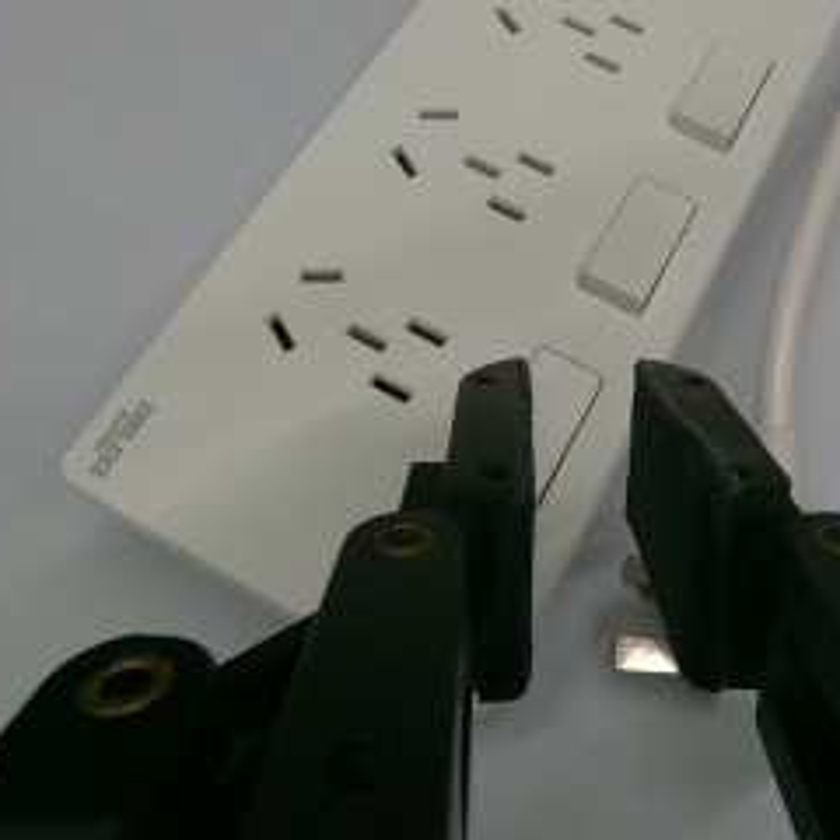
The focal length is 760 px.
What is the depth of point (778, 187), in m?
0.180
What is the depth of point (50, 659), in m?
0.142
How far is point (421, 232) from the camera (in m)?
0.150
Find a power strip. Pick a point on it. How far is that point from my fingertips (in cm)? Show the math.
Where the fingertips would meet: at (597, 463), depth ≈ 11.2 cm
Power strip: at (498, 215), depth ≈ 15.2 cm
Ahead = object depth - fingertip depth = 15.2 - 11.2 = 4.0 cm
Right of the fingertips ≈ -1.6 cm
Down from the fingertips ≈ -4.8 cm
Total distance = sqrt(ahead^2 + right^2 + down^2) = sqrt(4.0^2 + (-1.6)^2 + (-4.8)^2) = 6.4 cm
